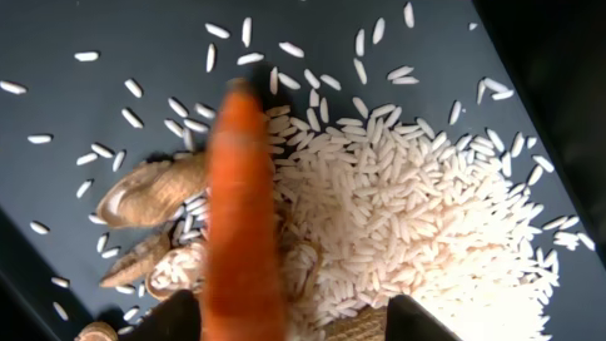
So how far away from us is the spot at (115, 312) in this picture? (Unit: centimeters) The spot at (115, 312) sits about 13.1cm away.
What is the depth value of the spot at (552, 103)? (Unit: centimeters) About 10.3cm from the camera.
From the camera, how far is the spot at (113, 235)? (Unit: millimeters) Roughly 123mm from the viewpoint.
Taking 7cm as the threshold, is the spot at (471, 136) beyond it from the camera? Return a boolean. true
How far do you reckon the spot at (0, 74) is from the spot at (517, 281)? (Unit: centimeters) My estimate is 16.1cm.
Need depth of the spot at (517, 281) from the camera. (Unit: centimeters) 12.0cm.
